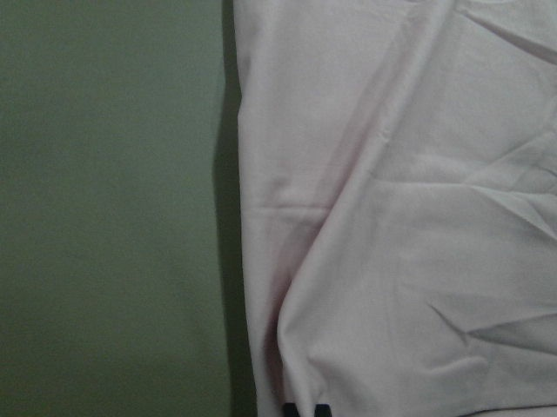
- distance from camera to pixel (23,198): 6.3 inches
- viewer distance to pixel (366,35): 8.7 inches
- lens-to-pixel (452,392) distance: 7.3 inches
